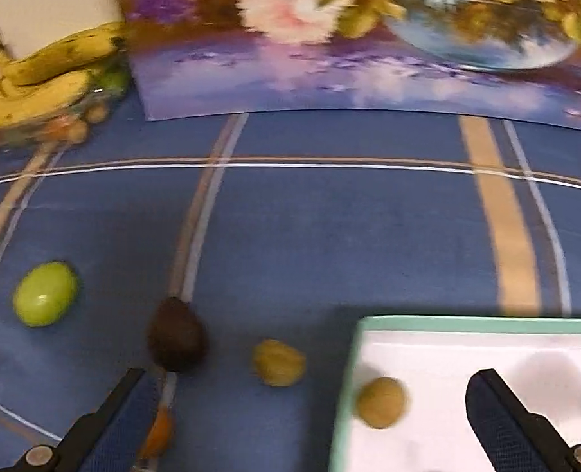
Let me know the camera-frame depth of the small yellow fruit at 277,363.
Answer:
7.5 inches
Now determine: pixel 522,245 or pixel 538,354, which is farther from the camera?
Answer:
pixel 522,245
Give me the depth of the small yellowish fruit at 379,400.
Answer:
6.7 inches
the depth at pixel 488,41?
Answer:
10.3 inches
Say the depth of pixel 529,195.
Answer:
9.7 inches
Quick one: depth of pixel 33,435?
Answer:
7.6 inches
